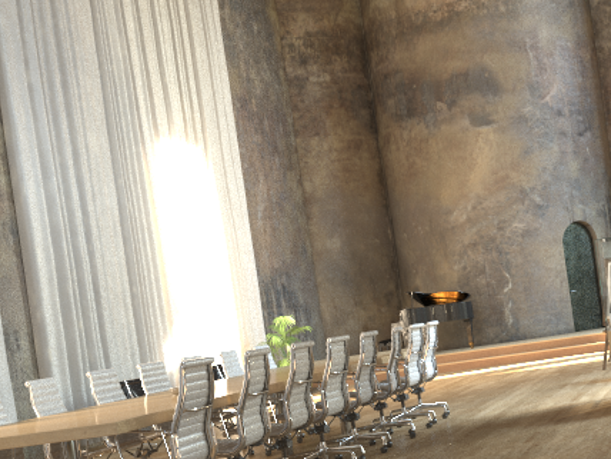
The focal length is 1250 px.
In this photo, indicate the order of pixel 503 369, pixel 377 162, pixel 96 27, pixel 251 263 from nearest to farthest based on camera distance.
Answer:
pixel 96 27, pixel 503 369, pixel 251 263, pixel 377 162

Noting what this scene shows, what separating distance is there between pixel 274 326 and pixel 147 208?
564 centimetres

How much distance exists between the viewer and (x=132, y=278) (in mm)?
18385

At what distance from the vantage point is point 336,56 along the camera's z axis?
27.9 m

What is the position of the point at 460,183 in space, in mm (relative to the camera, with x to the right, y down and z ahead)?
(3207, -943, 25974)

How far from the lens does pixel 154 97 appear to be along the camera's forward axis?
20147mm

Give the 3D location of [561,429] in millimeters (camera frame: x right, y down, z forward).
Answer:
(2094, 1632, 10046)

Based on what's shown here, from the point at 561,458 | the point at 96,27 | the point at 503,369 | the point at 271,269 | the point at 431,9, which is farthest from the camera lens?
the point at 431,9

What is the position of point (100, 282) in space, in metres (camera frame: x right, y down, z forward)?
(-2.73, 0.73, 17.32)

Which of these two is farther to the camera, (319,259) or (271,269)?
(319,259)

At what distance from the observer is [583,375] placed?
16.5 metres

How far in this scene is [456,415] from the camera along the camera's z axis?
13.1 m

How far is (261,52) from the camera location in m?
26.1

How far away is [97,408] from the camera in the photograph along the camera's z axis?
9105mm

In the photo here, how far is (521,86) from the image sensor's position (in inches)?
1016

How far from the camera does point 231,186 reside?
2276 centimetres

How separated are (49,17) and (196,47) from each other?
5.19 m

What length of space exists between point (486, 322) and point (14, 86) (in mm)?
12431

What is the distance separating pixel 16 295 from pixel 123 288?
8.33 ft

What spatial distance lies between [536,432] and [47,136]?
8.82 metres

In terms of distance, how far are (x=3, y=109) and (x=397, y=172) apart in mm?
12479

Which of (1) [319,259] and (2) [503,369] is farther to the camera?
(1) [319,259]

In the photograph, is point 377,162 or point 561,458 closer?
point 561,458
